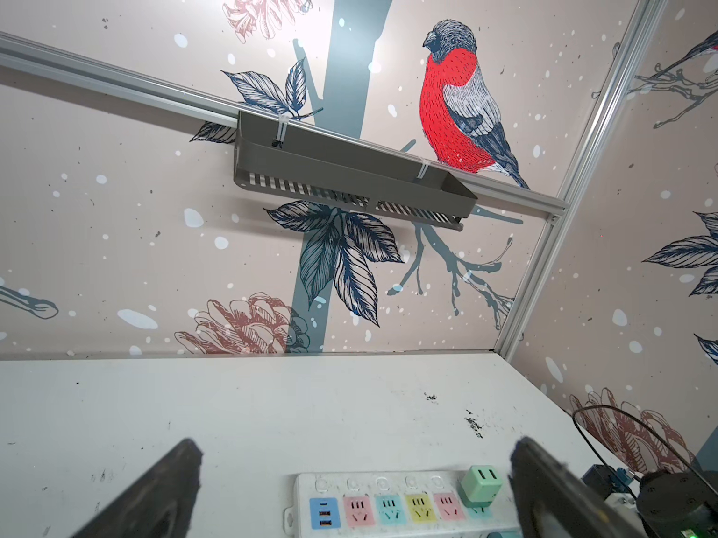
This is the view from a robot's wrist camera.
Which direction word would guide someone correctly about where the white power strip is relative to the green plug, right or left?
Left
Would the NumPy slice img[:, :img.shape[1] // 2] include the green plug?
No
